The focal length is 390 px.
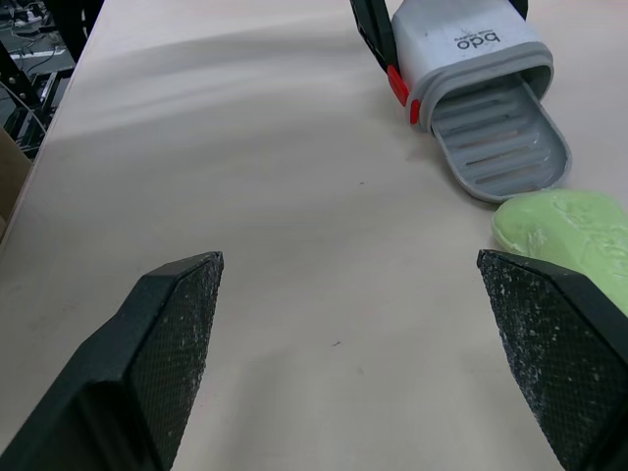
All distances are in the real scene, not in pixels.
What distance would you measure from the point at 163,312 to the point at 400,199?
0.141 meters

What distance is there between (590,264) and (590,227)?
20 mm

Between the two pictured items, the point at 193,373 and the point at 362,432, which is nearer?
the point at 193,373

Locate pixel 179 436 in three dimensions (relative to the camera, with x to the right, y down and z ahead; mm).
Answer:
(-27, 39, 74)

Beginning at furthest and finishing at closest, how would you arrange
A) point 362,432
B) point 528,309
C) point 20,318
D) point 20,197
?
point 20,197, point 20,318, point 362,432, point 528,309

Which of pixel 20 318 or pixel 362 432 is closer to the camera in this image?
pixel 362 432

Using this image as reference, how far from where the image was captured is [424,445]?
0.347 ft

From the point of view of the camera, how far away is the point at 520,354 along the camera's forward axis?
8.4 centimetres

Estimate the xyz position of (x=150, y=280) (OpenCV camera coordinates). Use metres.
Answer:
(-0.033, 0.009, 0.075)

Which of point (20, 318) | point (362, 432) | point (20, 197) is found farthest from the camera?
point (20, 197)

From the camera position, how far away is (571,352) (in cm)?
6.7

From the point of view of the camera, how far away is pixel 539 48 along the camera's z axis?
18.0cm

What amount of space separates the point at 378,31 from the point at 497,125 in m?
0.081

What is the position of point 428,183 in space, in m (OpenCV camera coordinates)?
(0.056, -0.027, 0.194)

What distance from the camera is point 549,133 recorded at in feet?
0.633

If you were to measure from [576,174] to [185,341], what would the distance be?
191mm

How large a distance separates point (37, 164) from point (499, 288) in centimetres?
28.5

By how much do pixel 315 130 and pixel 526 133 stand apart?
11.9 cm

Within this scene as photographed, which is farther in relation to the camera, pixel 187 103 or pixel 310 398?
pixel 187 103

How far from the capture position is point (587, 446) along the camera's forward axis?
6.4 cm

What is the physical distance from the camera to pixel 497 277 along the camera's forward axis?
9.6cm

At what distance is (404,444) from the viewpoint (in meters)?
0.108

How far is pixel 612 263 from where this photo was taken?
13.0cm
